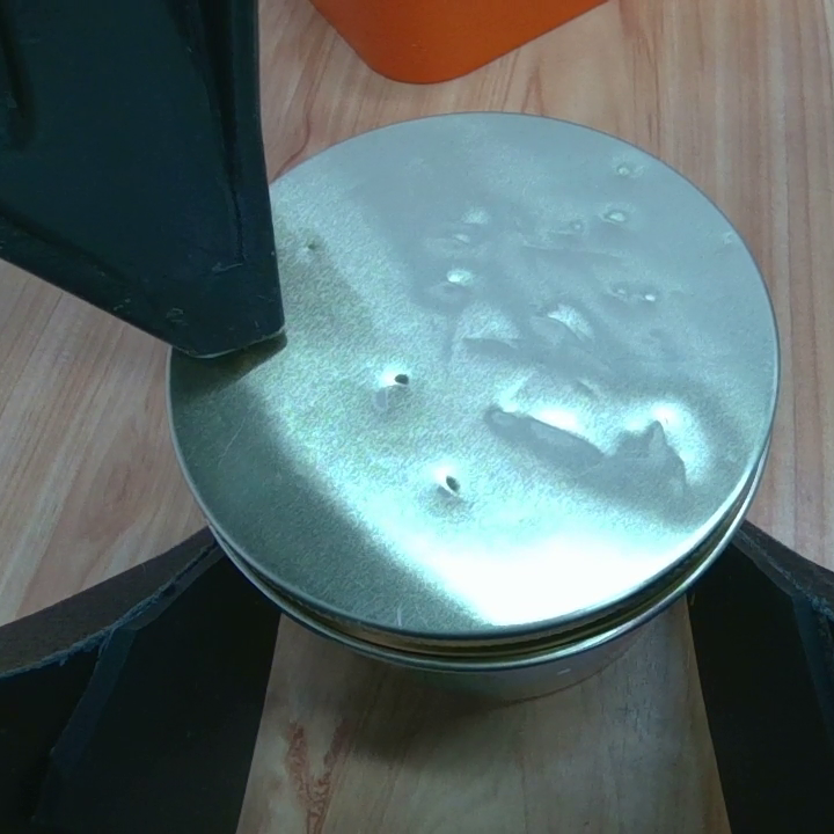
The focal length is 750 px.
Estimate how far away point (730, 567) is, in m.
0.12
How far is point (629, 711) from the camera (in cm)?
14.2
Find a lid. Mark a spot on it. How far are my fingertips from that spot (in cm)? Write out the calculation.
Where the fingertips would meet: pixel (489, 520), depth ≈ 14.9 cm
Lid: pixel (490, 365), depth ≈ 9.6 cm
Forward = object depth - fingertip depth = 9.6 - 14.9 = -5.3 cm
Right of the fingertips ≈ 0.0 cm
Down from the fingertips ≈ -2.6 cm
Straight-line distance = sqrt(forward^2 + right^2 + down^2) = sqrt((-5.3)^2 + 0.0^2 + (-2.6)^2) = 5.9 cm
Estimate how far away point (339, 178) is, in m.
0.11
